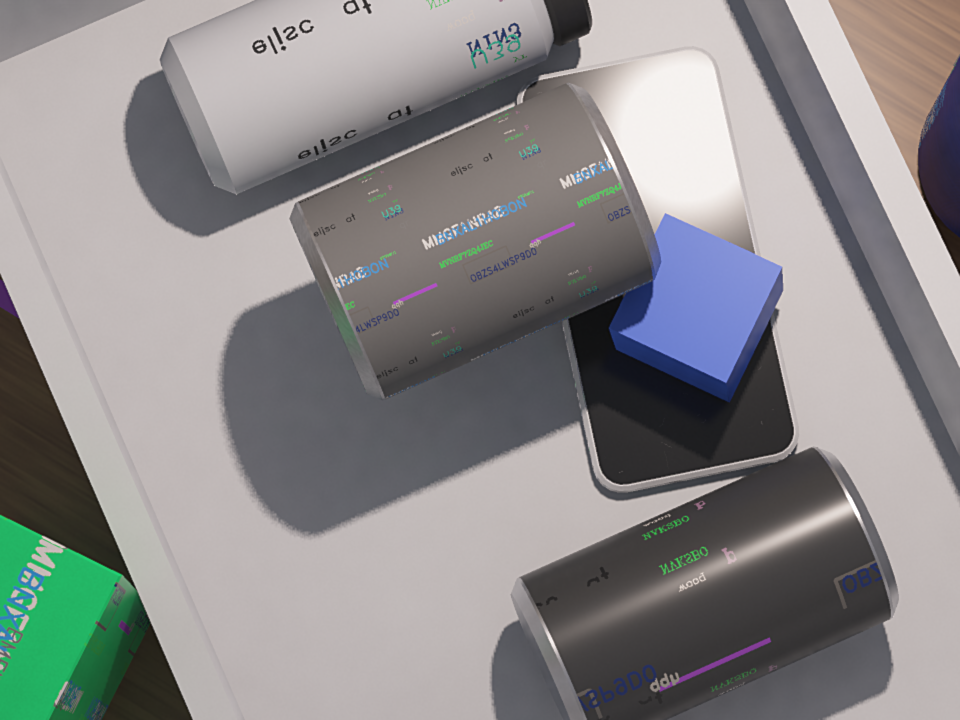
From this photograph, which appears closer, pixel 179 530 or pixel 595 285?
pixel 595 285

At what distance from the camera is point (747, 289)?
1.23m

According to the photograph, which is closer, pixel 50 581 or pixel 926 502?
pixel 50 581

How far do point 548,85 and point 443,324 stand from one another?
145mm

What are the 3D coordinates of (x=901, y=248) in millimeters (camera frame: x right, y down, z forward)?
(145, -38, 1223)

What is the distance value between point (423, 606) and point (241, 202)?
16.2 centimetres

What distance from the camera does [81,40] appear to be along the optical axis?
4.284 feet

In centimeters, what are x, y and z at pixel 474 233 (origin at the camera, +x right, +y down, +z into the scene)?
(-0.2, -4.2, 118.0)

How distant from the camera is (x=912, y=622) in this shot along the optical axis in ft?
4.17

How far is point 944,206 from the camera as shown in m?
1.27

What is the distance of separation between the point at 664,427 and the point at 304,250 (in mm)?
163

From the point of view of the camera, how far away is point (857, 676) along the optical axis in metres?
1.27

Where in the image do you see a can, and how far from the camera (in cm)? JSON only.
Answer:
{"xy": [709, 594], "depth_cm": 120.6}

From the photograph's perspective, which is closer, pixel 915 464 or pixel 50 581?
pixel 50 581

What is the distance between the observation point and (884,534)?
1276mm

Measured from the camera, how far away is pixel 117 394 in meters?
1.28

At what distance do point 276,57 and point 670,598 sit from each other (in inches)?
9.20

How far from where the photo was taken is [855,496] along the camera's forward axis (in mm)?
1215
